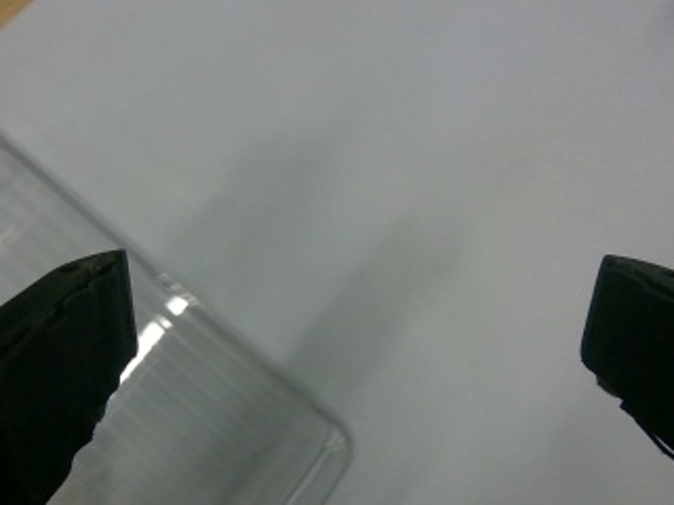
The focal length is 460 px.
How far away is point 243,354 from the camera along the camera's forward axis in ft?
0.720

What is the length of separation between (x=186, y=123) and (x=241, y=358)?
136 millimetres

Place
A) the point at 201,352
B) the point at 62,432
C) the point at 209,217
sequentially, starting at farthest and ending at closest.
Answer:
the point at 209,217
the point at 201,352
the point at 62,432

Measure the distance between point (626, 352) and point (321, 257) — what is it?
166mm

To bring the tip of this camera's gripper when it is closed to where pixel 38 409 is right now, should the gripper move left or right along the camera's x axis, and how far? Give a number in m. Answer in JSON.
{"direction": "left", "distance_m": 0.046}

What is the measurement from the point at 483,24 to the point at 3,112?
0.949 feet

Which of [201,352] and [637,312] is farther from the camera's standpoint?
[201,352]

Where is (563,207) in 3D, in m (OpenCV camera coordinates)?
(0.119, -0.024, 0.245)

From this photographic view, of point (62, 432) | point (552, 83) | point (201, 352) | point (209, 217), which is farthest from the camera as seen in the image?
point (552, 83)

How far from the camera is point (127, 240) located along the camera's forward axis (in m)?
0.235

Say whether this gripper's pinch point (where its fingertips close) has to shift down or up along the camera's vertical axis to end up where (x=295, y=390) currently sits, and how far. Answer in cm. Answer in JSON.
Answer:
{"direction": "down", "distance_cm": 5.8}

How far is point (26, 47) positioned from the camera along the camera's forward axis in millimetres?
269

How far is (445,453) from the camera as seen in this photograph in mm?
210

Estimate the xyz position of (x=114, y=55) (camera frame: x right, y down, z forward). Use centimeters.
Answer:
(-13.4, -11.9, 26.9)

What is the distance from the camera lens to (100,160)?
0.248 metres

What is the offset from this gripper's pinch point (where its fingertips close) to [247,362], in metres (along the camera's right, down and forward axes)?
(-0.048, 0.046, 0.105)

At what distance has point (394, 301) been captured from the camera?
22.9 centimetres

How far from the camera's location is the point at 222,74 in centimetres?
26.6

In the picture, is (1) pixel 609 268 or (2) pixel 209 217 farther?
(2) pixel 209 217

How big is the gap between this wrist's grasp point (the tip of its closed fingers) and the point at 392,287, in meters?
0.120

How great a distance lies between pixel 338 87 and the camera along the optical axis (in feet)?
0.868

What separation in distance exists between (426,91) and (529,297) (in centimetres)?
12.8

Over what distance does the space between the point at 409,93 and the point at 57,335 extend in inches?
9.41

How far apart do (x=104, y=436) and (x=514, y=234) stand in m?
0.224

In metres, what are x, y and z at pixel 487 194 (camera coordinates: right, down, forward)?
(0.080, -0.031, 0.247)

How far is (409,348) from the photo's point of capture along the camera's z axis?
22.3 cm
